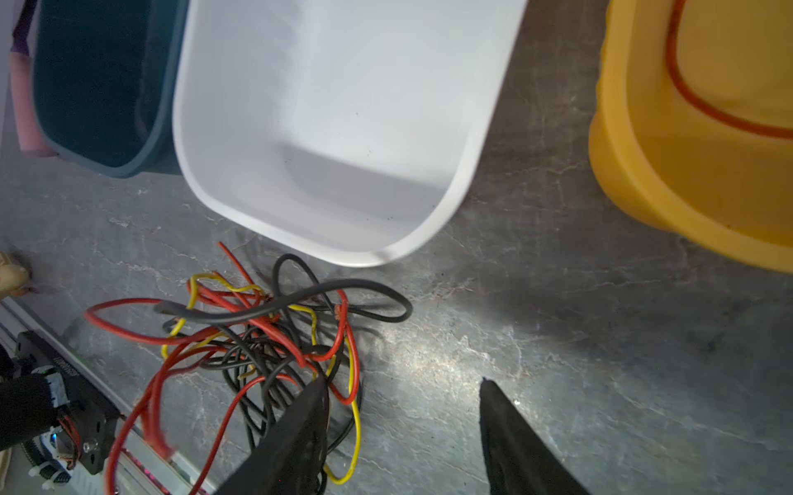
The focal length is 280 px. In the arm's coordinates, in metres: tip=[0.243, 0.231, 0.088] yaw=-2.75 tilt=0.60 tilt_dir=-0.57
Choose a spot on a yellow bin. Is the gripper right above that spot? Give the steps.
Yellow bin: at (700, 177)
Going straight down, the gripper lands at: (444, 330)
Offset right in the picture: about 0.115 m
Offset up in the picture: about 0.076 m
Picture right, in the arm's axes = (cos(yaw), sin(yaw)) = (cos(-2.75), sin(-2.75)) = (-0.924, -0.382)
Picture up, in the arm's axes = (-sin(yaw), cos(yaw)) = (0.382, -0.924)
Move = offset right * picture right + offset up * picture up = 0.115 * (-0.924, -0.382) + 0.076 * (0.382, -0.924) = (-0.077, -0.114) m
Goal = tip + move = (0.243, 0.231) + (-0.077, -0.114) = (0.166, 0.117) m
Distance to move = sqrt((-0.077)^2 + (-0.114)^2) = 0.138 m
Lined up (within 0.02 m)? 0.138 >= 0.02, so no
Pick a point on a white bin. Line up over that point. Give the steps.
White bin: at (334, 102)
Going straight down, the gripper lands at: (444, 330)
Offset right in the picture: about -0.073 m
Offset up in the picture: about 0.137 m
Picture right, in the arm's axes = (cos(yaw), sin(yaw)) = (cos(-2.75), sin(-2.75)) = (-0.924, -0.382)
Picture up, in the arm's axes = (-sin(yaw), cos(yaw)) = (0.382, -0.924)
Move = offset right * picture right + offset up * picture up = -0.073 * (-0.924, -0.382) + 0.137 * (0.382, -0.924) = (0.120, -0.099) m
Goal = tip + move = (0.243, 0.231) + (0.120, -0.099) = (0.363, 0.132) m
Distance to move = sqrt(0.120^2 + (-0.099)^2) = 0.156 m
Lined up before moving (within 0.02 m)? 0.156 >= 0.02, so no
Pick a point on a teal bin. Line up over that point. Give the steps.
Teal bin: at (108, 45)
Going straight down, the gripper lands at: (444, 330)
Offset right in the picture: about -0.273 m
Offset up in the picture: about 0.201 m
Picture right, in the arm's axes = (cos(yaw), sin(yaw)) = (cos(-2.75), sin(-2.75)) = (-0.924, -0.382)
Picture up, in the arm's axes = (-sin(yaw), cos(yaw)) = (0.382, -0.924)
Move = offset right * picture right + offset up * picture up = -0.273 * (-0.924, -0.382) + 0.201 * (0.382, -0.924) = (0.329, -0.081) m
Goal = tip + move = (0.243, 0.231) + (0.329, -0.081) = (0.572, 0.150) m
Distance to move = sqrt(0.329^2 + (-0.081)^2) = 0.339 m
Lined up before moving (within 0.02 m)? 0.339 >= 0.02, so no
